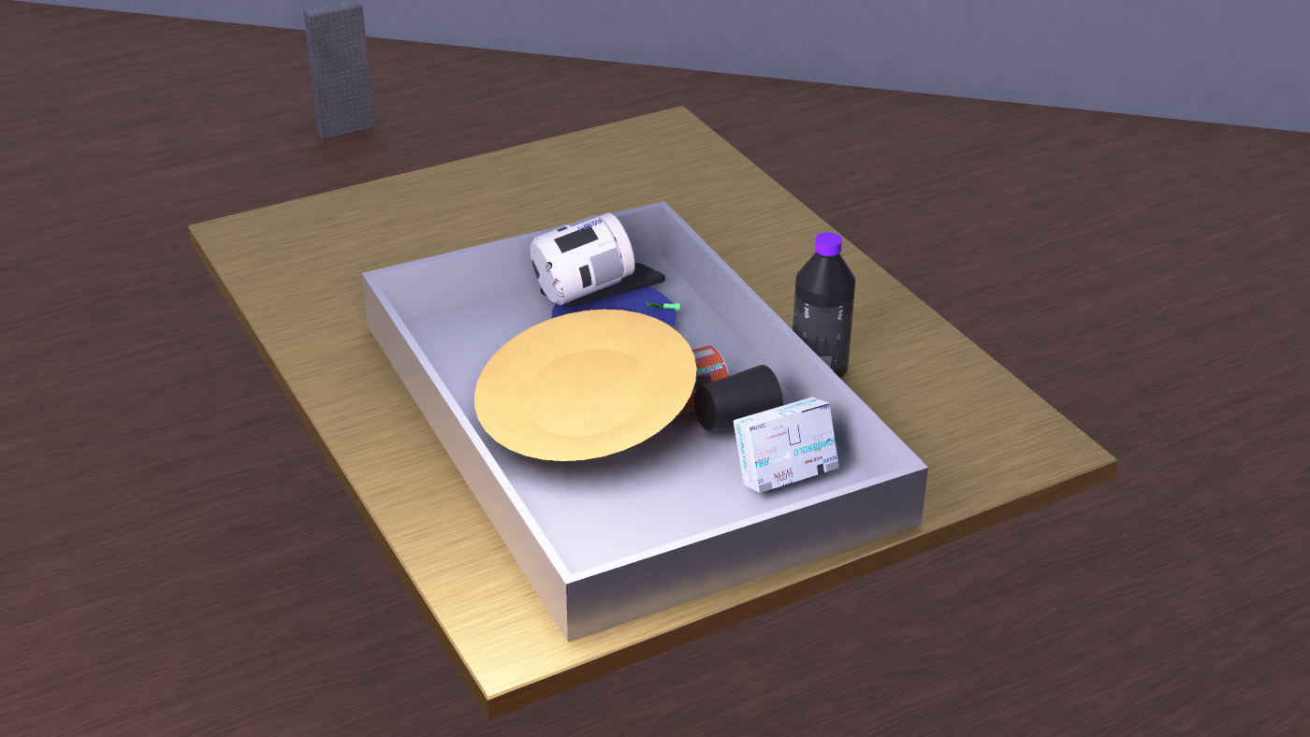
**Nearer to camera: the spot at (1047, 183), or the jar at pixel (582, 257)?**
The jar at pixel (582, 257).

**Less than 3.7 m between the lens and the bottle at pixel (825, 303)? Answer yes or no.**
Yes.

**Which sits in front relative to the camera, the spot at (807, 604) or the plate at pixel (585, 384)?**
The plate at pixel (585, 384).

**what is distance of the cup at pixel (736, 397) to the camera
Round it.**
1.8 m.

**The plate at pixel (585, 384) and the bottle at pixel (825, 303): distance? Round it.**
0.3 m.

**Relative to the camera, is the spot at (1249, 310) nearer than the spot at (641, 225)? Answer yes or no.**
No.

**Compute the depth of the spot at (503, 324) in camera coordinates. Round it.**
2.1 m.

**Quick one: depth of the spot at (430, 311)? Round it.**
2.1 m.

